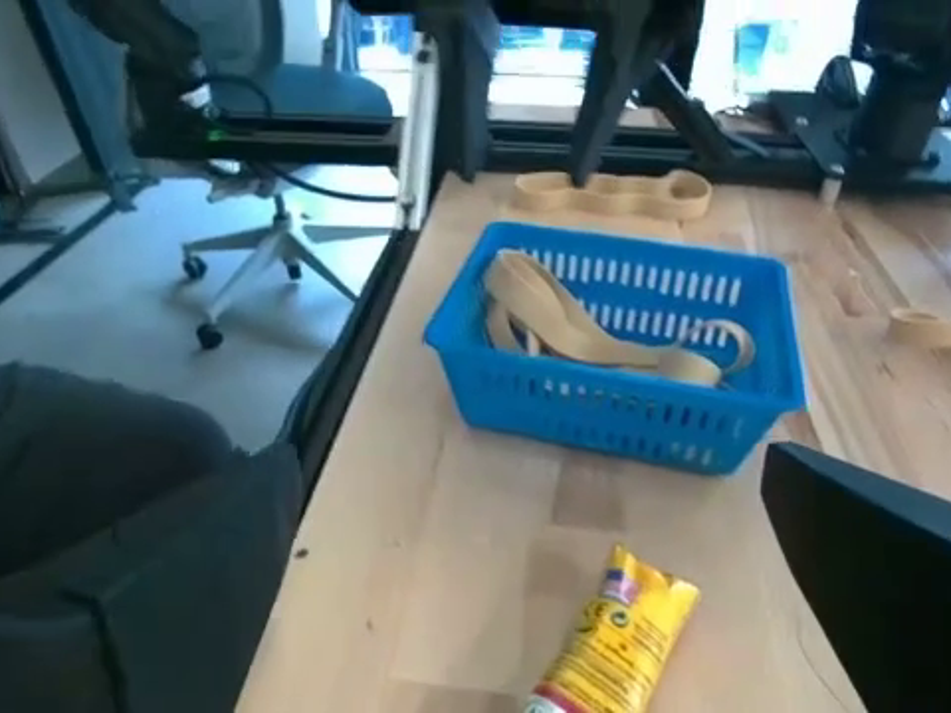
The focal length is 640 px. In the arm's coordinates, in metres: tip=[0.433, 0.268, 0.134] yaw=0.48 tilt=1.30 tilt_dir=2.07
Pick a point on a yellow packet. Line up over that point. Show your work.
Yellow packet: at (601, 680)
Spot straight below the gripper: below the picture
Offset right in the picture ≈ 0.018 m
Offset up in the picture ≈ 0.021 m
Picture right, in the arm's axes = (cos(yaw), sin(yaw)) = (cos(0.48), sin(0.48)) = (0.887, 0.462)
Picture up, in the arm's axes = (-sin(yaw), cos(yaw)) = (-0.462, 0.887)
Move = offset right * picture right + offset up * picture up = 0.018 * (0.887, 0.462) + 0.021 * (-0.462, 0.887) = (0.006, 0.027) m
New position = tip + move = (0.433, 0.268) + (0.006, 0.027) = (0.439, 0.295) m
Distance to move = sqrt(0.006^2 + 0.027^2) = 0.028 m
Lined up before the move (within 0.02 m)? 0.028 >= 0.02, so no
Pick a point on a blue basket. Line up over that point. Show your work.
Blue basket: at (650, 286)
Spot straight below the gripper: below the picture
Offset right in the picture ≈ 0.071 m
Offset up in the picture ≈ 0.221 m
Picture right, in the arm's axes = (cos(yaw), sin(yaw)) = (cos(0.48), sin(0.48)) = (0.887, 0.462)
Picture up, in the arm's axes = (-sin(yaw), cos(yaw)) = (-0.462, 0.887)
Move = offset right * picture right + offset up * picture up = 0.071 * (0.887, 0.462) + 0.221 * (-0.462, 0.887) = (-0.039, 0.229) m
New position = tip + move = (0.433, 0.268) + (-0.039, 0.229) = (0.394, 0.497) m
Distance to move = sqrt((-0.039)^2 + 0.229^2) = 0.232 m
Lined up before the move (within 0.02 m)? 0.232 >= 0.02, so no
